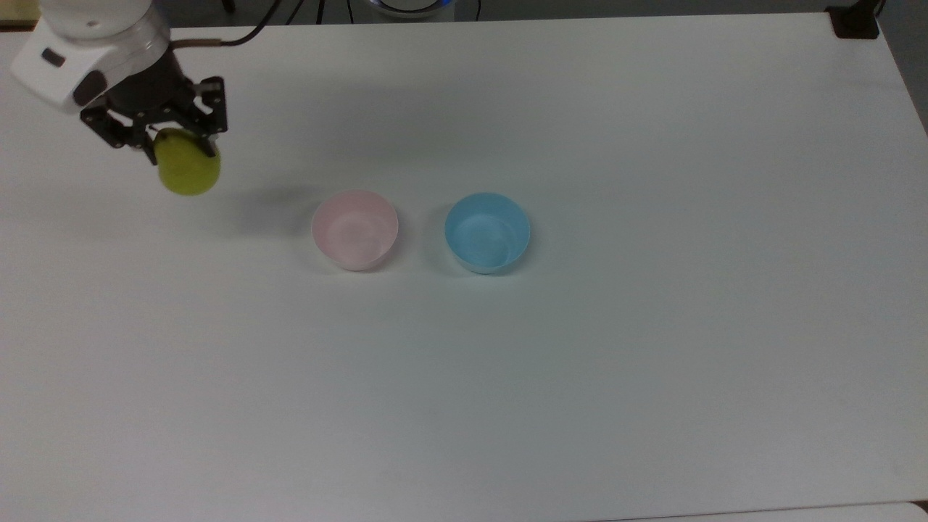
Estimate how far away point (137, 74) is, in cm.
57.4
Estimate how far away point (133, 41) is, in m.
0.534
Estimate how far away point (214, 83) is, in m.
0.658
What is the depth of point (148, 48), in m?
0.550
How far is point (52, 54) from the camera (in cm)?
52.2
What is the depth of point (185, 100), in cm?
64.6
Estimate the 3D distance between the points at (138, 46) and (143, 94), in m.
0.061
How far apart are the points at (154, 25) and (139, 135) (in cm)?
15.9
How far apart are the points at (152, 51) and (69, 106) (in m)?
0.082
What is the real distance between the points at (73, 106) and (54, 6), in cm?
7.7
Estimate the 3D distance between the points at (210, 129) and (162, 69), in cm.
11.8
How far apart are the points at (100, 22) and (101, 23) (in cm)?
0.1
